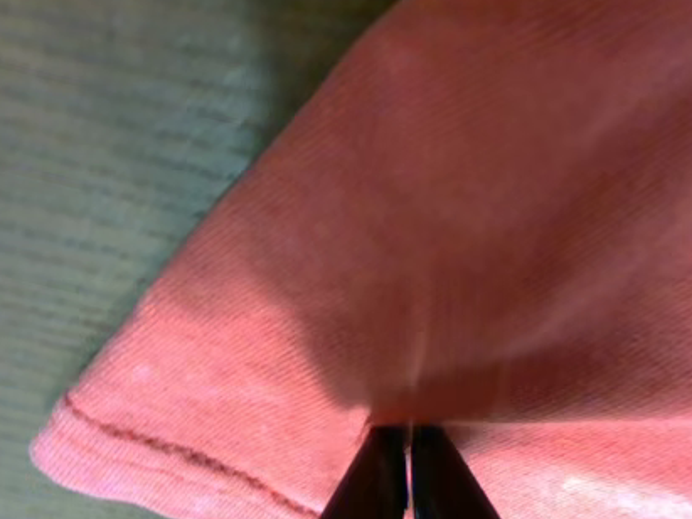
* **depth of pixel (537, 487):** 0.10 m
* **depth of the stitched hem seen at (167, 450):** 0.10 m
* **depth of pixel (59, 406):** 0.10 m
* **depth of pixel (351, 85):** 0.07 m
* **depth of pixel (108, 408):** 0.10 m
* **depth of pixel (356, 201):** 0.08 m
